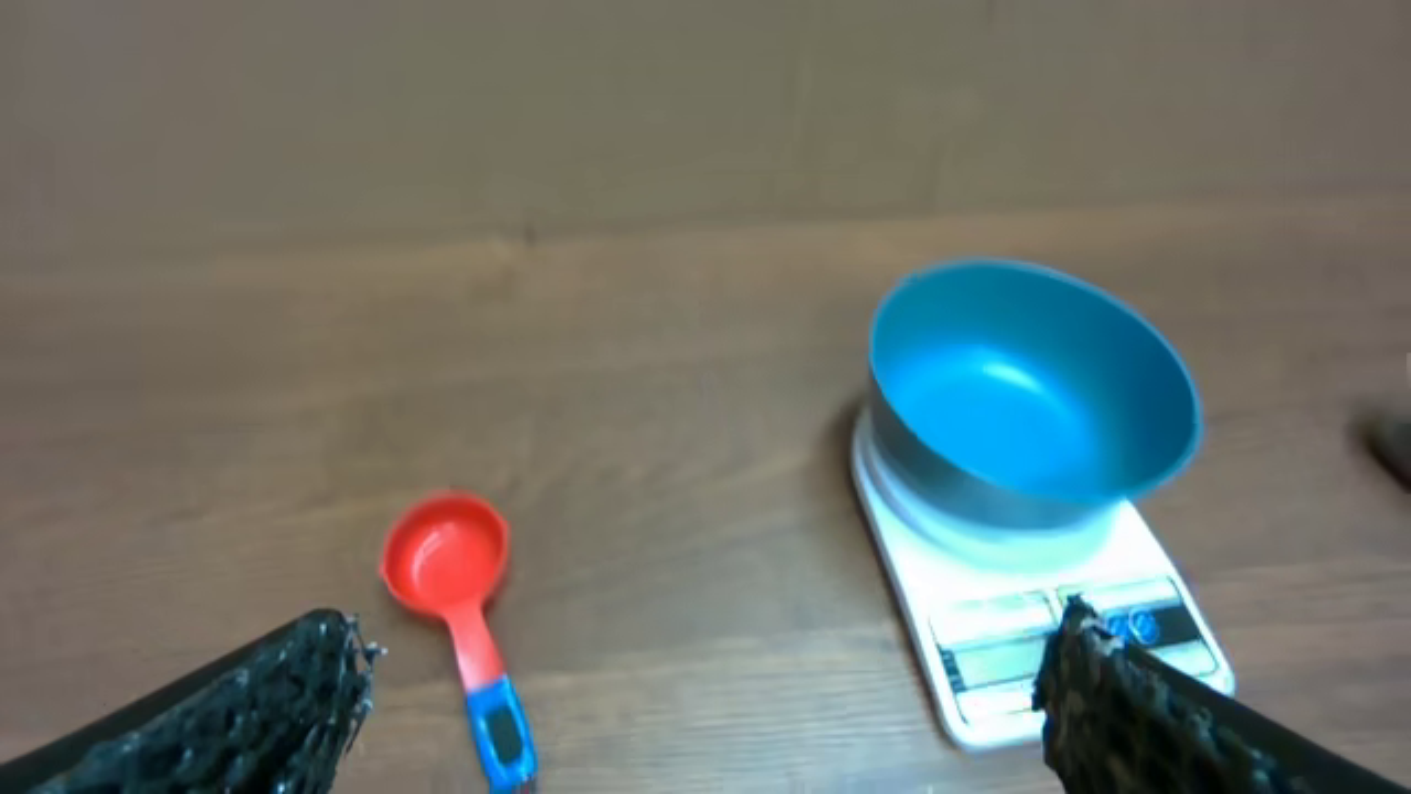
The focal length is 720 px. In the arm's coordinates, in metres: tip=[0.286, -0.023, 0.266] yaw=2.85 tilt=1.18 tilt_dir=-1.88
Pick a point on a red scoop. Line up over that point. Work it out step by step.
Red scoop: at (448, 550)
Where the gripper would land: below the picture
Error right in the picture ~ -0.130 m
Error up in the picture ~ 0.157 m
Picture right, in the arm's axes = (cos(yaw), sin(yaw)) = (cos(2.85), sin(2.85)) = (-0.958, 0.287)
Picture up, in the arm's axes = (-sin(yaw), cos(yaw)) = (-0.287, -0.958)
Move = error right * picture right + error up * picture up = -0.130 * (-0.958, 0.287) + 0.157 * (-0.287, -0.958) = (0.079, -0.188) m
Target = tip + move = (0.286, -0.023) + (0.079, -0.188) = (0.365, -0.211) m
Length of the move = sqrt(0.079**2 + (-0.188)**2) = 0.204 m
Lined up before moving (within 0.02 m)? 0.204 >= 0.02, so no
